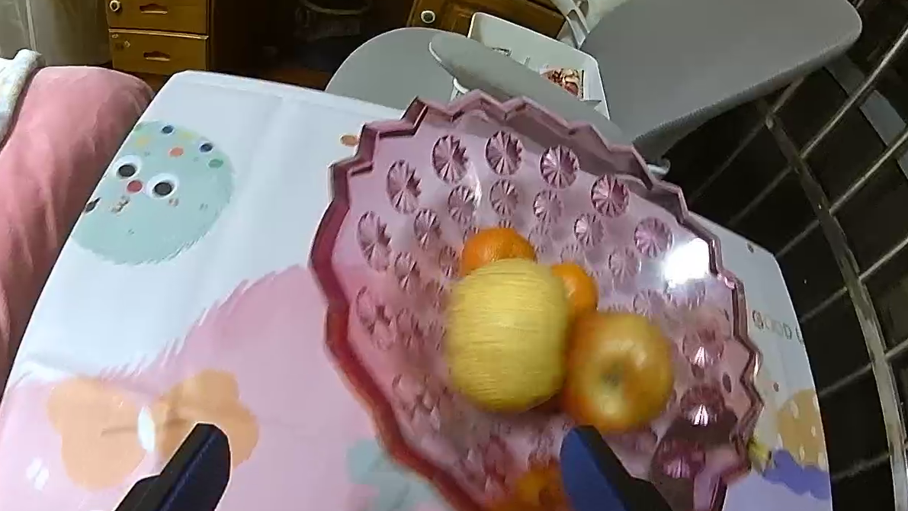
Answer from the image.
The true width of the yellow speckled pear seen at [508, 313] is 2.3 inches.
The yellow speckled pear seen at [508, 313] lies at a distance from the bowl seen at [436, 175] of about 4.2 inches.
